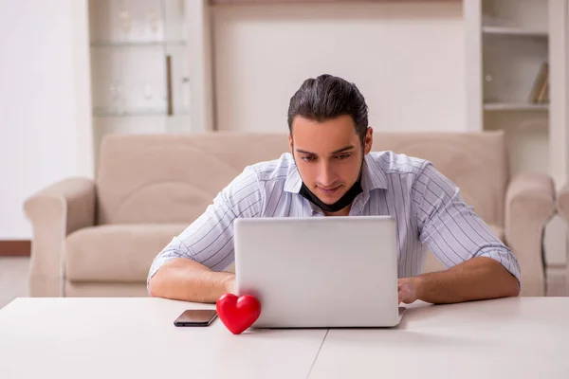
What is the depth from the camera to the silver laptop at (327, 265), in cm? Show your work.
Edge pixels: (235, 271), (397, 271)
Real size parallel to the image plane ≈ 32.5 cm
Apparent size = 397 − 235 = 162 px
Focal length ≈ 1410 px
Distance = focal length × real size ÷ apparent size = 1410 × 32.5 ÷ 162 = 282.9 cm
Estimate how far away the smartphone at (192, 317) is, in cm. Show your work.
Edge pixels: (176, 318), (216, 317)
Real size parallel to the image plane ≈ 8.4 cm
Apparent size = √((216 − 176)² + (318 − 317)²) = 40 px
Distance = focal length × real size ÷ apparent size = 1410 × 8.4 ÷ 40 = 296.1 cm
